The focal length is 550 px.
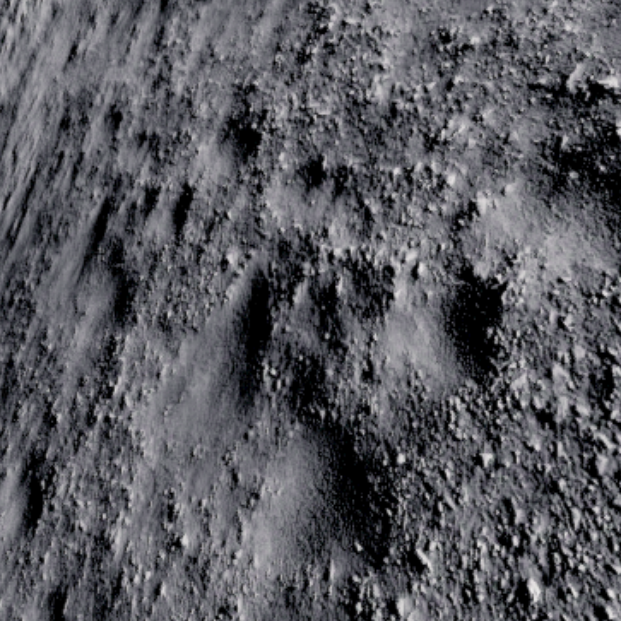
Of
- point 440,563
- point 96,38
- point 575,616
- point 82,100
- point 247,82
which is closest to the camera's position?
point 575,616

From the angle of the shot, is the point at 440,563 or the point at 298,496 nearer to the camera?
the point at 440,563

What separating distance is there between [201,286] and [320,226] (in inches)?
56.8

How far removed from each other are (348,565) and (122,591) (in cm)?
212

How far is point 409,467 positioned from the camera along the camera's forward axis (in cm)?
282

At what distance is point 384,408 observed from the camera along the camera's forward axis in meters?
3.12

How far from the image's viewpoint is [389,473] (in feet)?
9.51

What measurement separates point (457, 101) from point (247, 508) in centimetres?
312

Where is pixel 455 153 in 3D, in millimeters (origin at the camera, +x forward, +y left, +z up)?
(3640, -992, 1041)

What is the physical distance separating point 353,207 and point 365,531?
2.34 m

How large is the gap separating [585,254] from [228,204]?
12.0ft

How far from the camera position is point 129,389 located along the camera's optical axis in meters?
5.32

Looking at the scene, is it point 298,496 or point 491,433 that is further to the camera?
point 298,496

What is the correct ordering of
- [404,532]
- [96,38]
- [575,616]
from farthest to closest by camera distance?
[96,38] > [404,532] > [575,616]

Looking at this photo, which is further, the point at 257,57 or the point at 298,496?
the point at 257,57

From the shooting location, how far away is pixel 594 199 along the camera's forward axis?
8.97 ft

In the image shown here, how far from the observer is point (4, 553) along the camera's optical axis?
5633mm

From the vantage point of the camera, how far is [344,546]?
9.50 feet

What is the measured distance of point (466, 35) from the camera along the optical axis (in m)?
4.11

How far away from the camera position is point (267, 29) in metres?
6.67

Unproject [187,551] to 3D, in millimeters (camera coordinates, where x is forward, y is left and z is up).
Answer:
(3787, 815, -1660)

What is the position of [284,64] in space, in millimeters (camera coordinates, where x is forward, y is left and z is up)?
(5980, 209, 2523)

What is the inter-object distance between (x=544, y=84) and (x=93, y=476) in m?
4.77
